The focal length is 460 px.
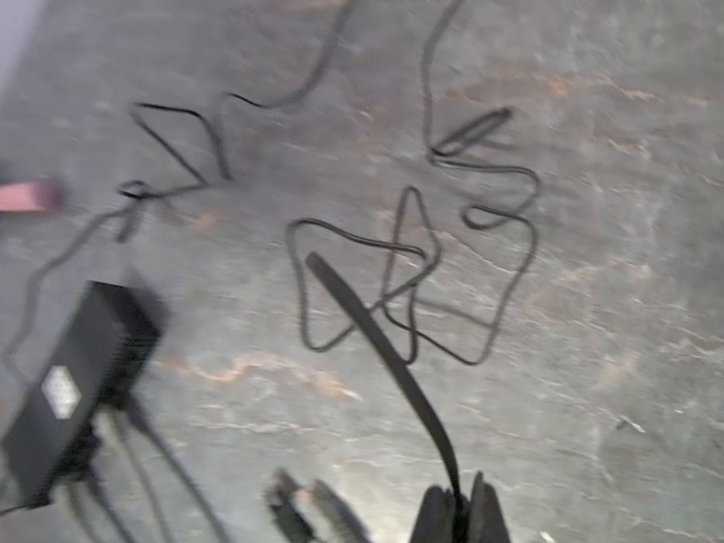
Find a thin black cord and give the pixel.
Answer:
[405, 376]

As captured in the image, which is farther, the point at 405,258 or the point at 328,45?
the point at 328,45

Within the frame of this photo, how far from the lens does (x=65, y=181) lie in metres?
0.509

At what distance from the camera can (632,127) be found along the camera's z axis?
211 mm

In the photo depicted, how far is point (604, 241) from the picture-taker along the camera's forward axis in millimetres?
211

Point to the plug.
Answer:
(319,269)

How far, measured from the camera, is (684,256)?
0.190 meters

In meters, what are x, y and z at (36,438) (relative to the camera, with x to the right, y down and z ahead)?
(-0.230, 0.113, 0.402)

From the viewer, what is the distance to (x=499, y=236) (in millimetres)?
244

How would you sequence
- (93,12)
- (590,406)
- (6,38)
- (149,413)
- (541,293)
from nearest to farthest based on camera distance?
1. (590,406)
2. (541,293)
3. (149,413)
4. (93,12)
5. (6,38)

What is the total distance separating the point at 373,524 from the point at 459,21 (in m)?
0.282

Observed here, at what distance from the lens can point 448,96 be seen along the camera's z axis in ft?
0.910

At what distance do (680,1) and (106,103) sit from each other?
494mm

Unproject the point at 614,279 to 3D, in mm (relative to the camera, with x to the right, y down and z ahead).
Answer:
(123, 4, 206)

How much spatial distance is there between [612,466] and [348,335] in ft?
0.519

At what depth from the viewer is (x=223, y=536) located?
0.319 meters

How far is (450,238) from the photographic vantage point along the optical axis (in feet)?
0.856

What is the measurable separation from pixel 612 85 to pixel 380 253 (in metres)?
0.158

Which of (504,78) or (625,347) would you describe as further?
(504,78)
